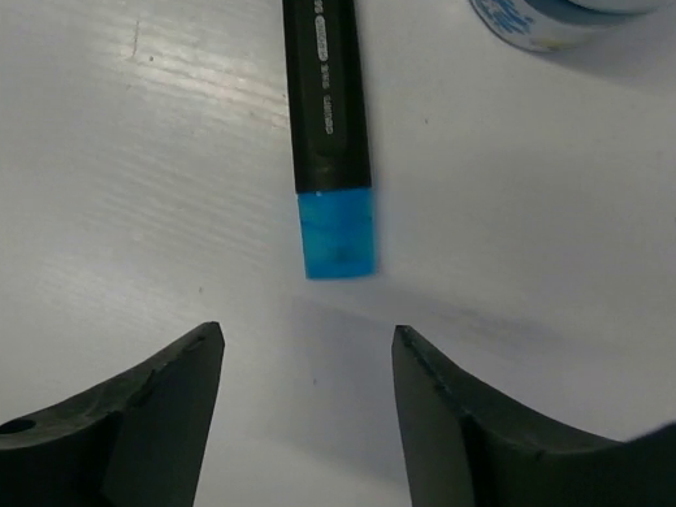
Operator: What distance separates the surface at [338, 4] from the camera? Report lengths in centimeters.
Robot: 17.1 centimeters
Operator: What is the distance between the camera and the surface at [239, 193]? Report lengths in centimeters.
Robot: 19.6 centimeters
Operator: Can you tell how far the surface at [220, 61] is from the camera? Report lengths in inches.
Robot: 7.4 inches
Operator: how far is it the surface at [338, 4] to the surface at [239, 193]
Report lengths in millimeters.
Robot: 75 millimeters
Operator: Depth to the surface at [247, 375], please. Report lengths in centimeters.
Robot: 21.0 centimeters
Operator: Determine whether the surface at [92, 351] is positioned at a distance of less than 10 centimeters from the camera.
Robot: No
